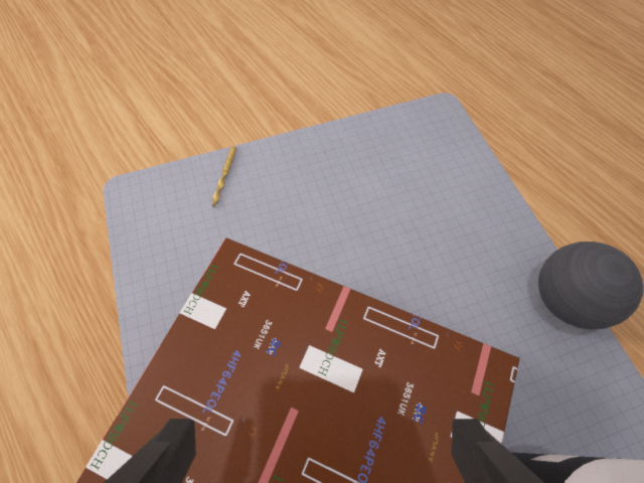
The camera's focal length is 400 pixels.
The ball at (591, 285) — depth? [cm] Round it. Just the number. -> 28
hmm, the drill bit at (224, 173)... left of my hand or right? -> left
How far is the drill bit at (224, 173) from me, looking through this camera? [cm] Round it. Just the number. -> 38
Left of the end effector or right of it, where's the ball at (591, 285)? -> right
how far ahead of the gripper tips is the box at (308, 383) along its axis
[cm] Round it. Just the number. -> 10
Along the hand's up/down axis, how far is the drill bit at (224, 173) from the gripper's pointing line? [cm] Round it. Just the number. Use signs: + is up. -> 8
